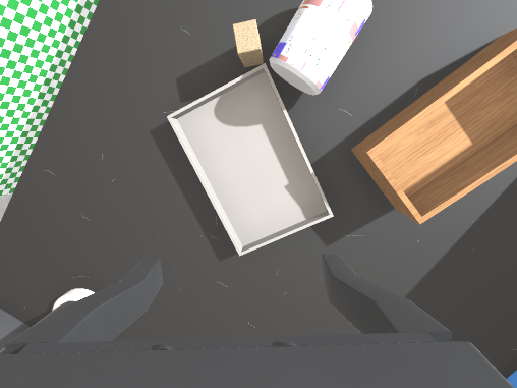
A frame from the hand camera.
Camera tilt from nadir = 13°
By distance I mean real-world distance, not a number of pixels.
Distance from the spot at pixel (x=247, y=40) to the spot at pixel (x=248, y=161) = 15 cm
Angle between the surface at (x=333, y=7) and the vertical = 89°
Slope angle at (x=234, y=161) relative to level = 0°
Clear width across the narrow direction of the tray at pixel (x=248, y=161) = 14 cm
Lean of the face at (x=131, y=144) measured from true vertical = 90°
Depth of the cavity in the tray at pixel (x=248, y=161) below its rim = 2 cm
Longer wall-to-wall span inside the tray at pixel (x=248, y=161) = 21 cm
